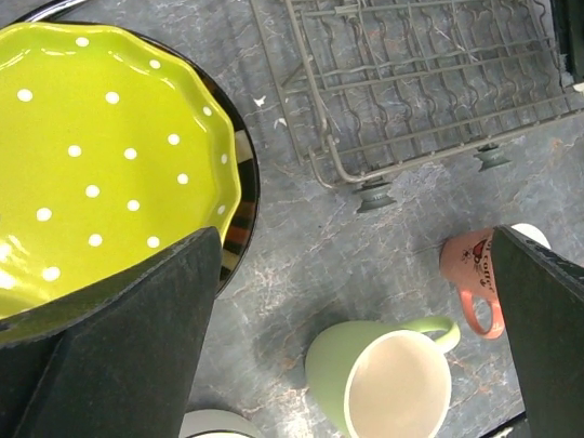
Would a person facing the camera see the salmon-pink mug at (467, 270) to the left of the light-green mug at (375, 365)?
yes

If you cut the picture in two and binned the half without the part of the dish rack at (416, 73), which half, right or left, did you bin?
left

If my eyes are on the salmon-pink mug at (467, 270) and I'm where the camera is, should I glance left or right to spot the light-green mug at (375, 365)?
left

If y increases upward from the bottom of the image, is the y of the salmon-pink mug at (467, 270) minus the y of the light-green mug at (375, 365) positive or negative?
positive

